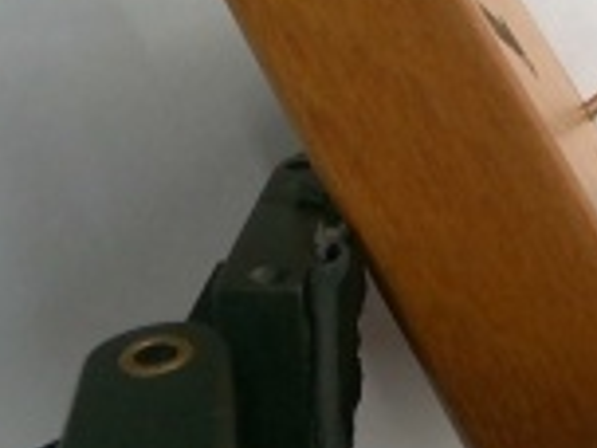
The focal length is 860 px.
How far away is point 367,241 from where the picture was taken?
81 mm

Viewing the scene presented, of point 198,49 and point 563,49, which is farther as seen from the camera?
point 563,49

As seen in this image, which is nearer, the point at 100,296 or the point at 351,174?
the point at 351,174

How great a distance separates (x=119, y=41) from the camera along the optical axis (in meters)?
0.195

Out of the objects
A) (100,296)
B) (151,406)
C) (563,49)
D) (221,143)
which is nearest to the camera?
(151,406)

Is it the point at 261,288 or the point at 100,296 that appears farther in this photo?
the point at 100,296

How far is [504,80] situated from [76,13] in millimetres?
136

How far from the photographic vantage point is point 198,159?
0.192 m

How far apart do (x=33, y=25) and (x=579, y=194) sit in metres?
0.142

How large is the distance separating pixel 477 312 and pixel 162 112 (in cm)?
12.7

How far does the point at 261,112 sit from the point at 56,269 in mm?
60

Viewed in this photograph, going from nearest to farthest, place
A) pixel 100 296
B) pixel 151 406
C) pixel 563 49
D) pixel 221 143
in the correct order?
pixel 151 406 → pixel 100 296 → pixel 221 143 → pixel 563 49

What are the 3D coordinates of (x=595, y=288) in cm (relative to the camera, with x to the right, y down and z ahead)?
(2.7, 0.6, 7.6)

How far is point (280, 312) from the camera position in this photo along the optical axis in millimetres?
75

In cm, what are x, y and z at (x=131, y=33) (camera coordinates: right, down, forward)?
(-3.6, -4.3, 19.7)

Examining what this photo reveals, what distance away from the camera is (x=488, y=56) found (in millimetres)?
79

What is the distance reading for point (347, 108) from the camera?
0.262 ft

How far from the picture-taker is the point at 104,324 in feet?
0.556

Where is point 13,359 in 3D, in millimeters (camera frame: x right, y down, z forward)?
(-48, 23, 161)

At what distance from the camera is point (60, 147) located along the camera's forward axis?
0.180m

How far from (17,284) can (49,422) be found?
2.5 centimetres

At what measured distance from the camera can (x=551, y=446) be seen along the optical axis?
7.6 centimetres
